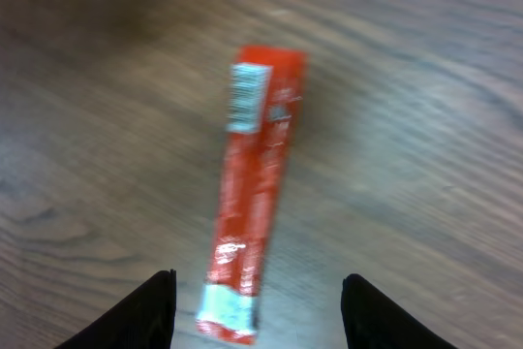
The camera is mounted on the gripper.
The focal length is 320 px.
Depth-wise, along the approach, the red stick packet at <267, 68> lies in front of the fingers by 9.4 centimetres.
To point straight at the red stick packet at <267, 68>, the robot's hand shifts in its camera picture up.
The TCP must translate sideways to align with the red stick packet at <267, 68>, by 0.3 centimetres right.
